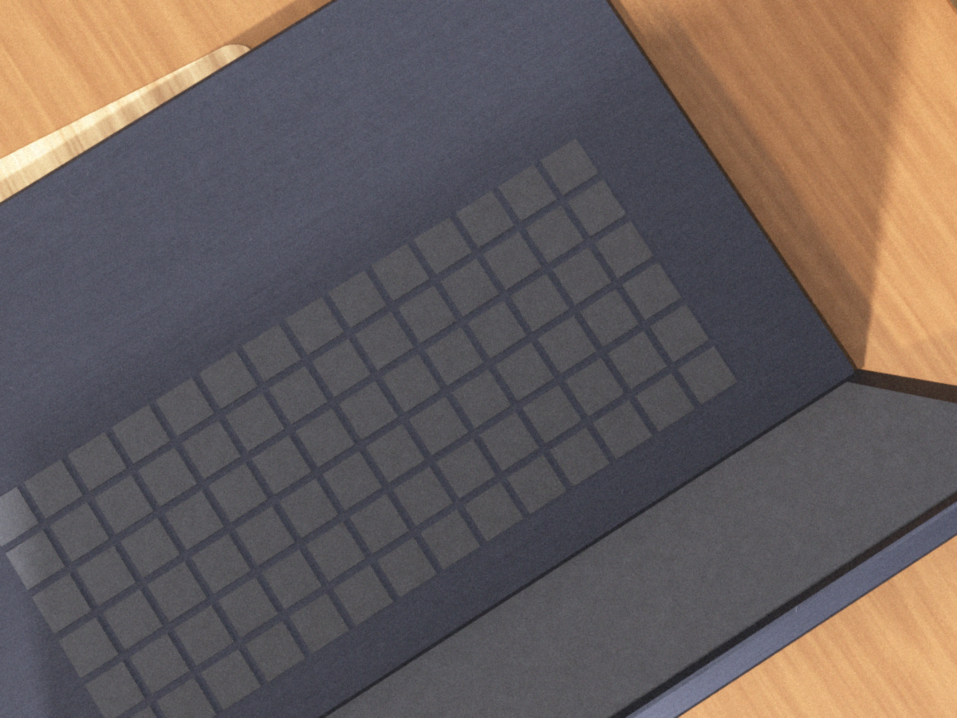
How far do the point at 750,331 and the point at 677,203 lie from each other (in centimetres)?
5.6

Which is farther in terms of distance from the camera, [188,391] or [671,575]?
[188,391]

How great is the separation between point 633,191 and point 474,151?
0.062 m

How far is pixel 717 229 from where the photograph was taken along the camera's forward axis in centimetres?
79.5

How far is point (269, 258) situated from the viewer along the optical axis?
79.3 centimetres

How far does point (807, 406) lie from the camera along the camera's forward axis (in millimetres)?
779

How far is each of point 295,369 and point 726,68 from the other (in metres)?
0.205

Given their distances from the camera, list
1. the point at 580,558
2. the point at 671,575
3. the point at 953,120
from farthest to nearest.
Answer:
the point at 953,120 > the point at 580,558 > the point at 671,575

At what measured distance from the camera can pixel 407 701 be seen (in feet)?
2.335

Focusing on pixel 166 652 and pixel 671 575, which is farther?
pixel 166 652

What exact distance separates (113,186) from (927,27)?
0.321 metres

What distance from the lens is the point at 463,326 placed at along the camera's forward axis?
78.9 cm

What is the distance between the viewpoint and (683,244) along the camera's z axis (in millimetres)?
794

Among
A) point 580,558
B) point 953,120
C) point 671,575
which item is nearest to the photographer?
point 671,575

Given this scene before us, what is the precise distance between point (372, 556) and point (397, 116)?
0.549ft

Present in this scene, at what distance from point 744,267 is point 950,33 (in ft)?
0.419

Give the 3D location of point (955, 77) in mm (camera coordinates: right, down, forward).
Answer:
(185, -109, 817)

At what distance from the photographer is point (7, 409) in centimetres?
78.4

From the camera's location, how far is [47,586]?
2.538 ft

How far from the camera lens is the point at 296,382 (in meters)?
0.784

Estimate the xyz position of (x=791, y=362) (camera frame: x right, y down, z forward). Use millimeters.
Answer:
(117, 1, 787)

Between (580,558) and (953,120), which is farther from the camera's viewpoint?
(953,120)

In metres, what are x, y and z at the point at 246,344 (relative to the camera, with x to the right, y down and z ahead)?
(-0.087, -0.006, 0.787)
